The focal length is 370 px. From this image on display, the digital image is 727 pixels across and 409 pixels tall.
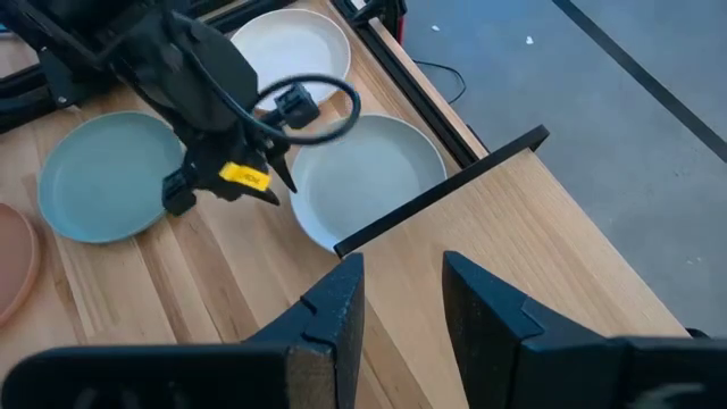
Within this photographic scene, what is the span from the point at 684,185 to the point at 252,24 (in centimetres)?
159.3

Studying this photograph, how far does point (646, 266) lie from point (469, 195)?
1313mm

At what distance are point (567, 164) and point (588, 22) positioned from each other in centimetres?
74.4

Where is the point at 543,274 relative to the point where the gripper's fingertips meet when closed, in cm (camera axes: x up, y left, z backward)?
(-3.6, -12.9, -18.7)

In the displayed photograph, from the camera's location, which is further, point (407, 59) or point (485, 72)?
point (485, 72)

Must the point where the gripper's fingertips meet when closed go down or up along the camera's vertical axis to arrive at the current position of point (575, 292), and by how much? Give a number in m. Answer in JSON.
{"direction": "down", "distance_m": 0.050}

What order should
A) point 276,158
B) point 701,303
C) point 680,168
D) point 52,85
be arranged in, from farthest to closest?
point 680,168 → point 701,303 → point 52,85 → point 276,158

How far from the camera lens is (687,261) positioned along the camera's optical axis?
1274 mm

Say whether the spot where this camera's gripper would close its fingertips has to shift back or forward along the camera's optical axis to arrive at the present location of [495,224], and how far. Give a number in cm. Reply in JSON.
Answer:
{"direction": "forward", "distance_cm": 20.1}

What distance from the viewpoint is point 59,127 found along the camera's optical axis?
0.522 meters

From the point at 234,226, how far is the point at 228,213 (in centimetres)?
2.1

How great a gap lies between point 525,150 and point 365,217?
0.212 m

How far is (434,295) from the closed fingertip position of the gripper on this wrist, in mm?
193

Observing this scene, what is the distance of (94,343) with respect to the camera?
0.421 metres

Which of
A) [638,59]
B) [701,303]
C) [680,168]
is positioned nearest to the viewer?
[701,303]

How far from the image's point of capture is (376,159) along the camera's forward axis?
19.70 inches

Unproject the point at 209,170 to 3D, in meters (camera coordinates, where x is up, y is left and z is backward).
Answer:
(0.030, 0.139, -0.317)

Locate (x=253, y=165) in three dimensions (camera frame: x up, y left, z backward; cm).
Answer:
(3.6, 10.1, -32.1)

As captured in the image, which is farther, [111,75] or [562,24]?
[562,24]

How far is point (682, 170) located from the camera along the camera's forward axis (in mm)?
1390

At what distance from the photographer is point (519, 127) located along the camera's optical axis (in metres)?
1.468

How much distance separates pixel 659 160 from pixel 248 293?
1.610m

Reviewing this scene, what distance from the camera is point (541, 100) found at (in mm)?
1509

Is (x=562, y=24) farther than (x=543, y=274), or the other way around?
(x=562, y=24)

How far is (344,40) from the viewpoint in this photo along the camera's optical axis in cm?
54.6

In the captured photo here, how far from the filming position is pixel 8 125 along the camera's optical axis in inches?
20.36

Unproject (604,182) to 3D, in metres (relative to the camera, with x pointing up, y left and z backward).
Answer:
(0.090, -0.885, -1.381)
